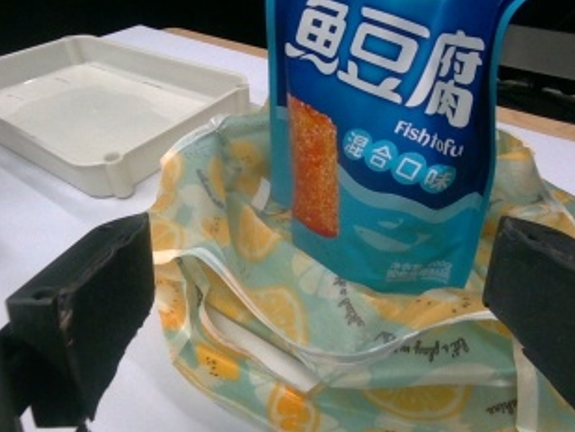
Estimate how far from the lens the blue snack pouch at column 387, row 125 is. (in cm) 19.7 centimetres
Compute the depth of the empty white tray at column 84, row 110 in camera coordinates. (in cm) 46.3 centimetres
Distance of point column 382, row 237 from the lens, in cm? 22.2 centimetres
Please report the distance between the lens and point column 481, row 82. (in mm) 157 millimetres
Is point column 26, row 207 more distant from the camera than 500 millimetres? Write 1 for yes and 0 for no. 0
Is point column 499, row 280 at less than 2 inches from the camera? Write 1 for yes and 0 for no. 0
